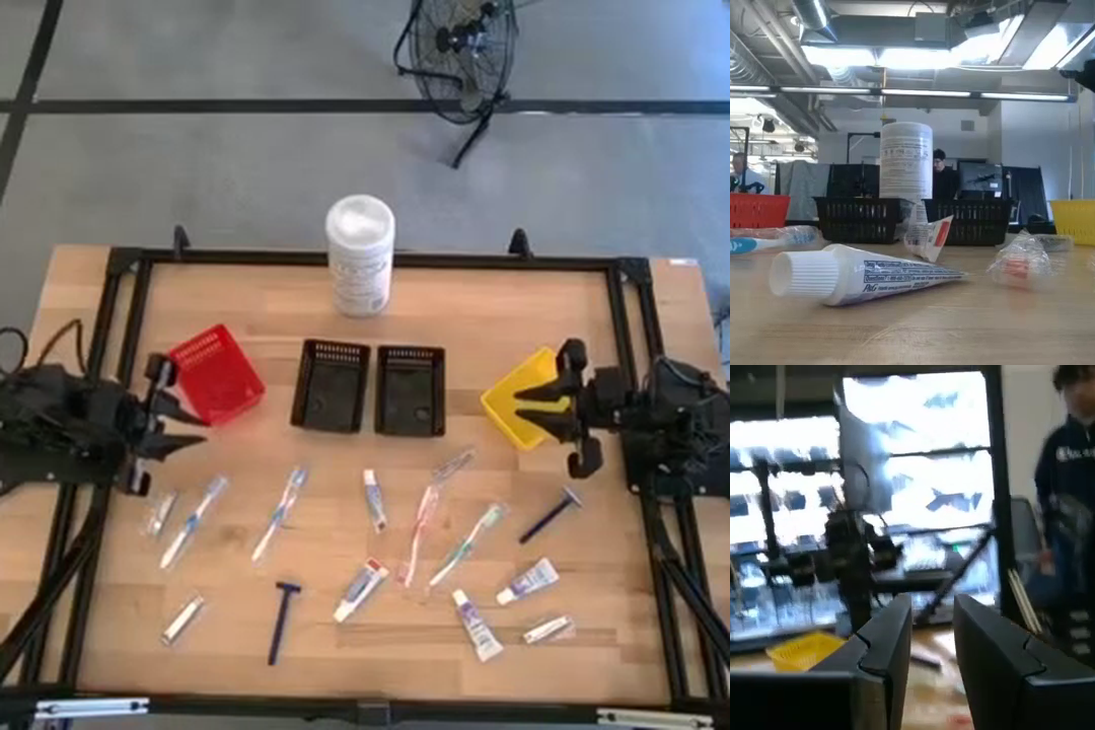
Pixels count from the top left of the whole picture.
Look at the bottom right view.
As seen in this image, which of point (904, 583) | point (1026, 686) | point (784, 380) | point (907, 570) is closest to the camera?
point (1026, 686)

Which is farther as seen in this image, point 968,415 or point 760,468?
point 968,415

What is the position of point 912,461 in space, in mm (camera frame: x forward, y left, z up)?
(3067, -1, 807)

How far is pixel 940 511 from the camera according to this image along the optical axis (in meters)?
3.151

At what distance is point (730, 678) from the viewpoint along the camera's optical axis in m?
0.035

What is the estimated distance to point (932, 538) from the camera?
124.15 inches

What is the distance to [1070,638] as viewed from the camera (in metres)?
0.824

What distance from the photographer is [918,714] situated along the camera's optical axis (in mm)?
456

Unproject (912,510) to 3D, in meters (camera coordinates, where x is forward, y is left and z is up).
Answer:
(3.148, 0.000, 0.353)

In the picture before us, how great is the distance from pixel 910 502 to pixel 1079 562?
7.749 feet

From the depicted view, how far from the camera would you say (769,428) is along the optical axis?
285.8cm

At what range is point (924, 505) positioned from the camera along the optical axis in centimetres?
315.2

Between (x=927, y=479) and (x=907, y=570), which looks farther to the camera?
(x=927, y=479)

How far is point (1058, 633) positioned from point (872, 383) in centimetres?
269.2

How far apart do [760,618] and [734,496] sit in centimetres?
122.6

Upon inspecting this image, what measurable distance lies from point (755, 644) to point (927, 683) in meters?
0.443

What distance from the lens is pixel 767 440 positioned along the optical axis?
9.407 ft
